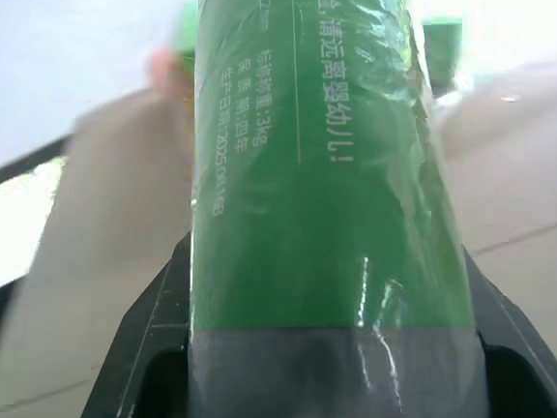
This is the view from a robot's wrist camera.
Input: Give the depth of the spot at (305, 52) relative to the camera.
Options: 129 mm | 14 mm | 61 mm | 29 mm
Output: 61 mm
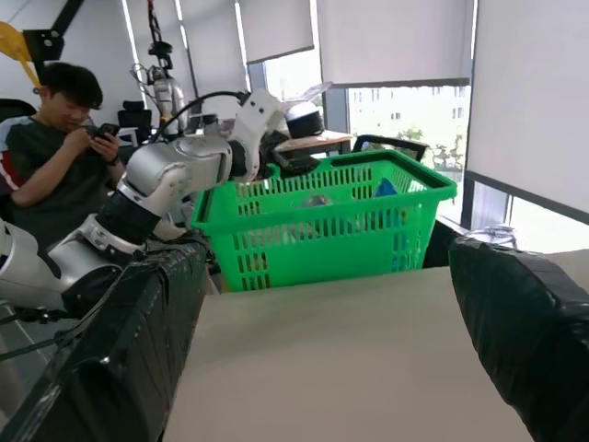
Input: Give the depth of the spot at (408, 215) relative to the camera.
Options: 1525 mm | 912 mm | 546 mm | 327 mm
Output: 546 mm
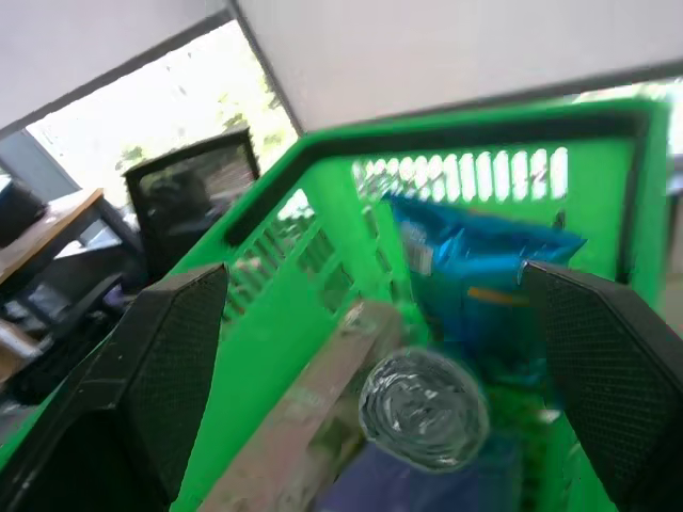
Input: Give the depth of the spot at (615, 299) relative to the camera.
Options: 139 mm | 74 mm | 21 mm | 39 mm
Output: 74 mm
